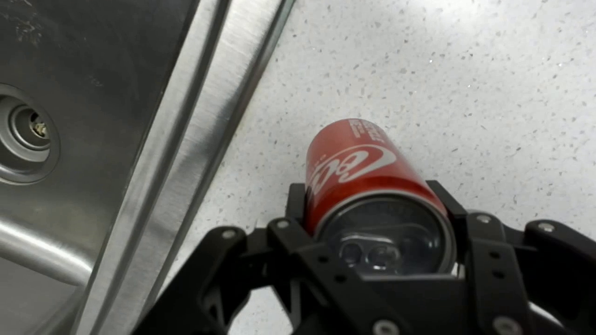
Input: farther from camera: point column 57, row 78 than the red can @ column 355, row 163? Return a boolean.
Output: true
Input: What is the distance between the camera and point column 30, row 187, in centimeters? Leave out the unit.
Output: 37.7
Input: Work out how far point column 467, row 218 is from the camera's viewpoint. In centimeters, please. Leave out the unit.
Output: 12.8
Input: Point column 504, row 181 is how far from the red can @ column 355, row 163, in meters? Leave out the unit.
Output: 0.143
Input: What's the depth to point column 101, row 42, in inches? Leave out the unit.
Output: 12.7
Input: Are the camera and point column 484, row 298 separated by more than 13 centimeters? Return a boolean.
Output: false
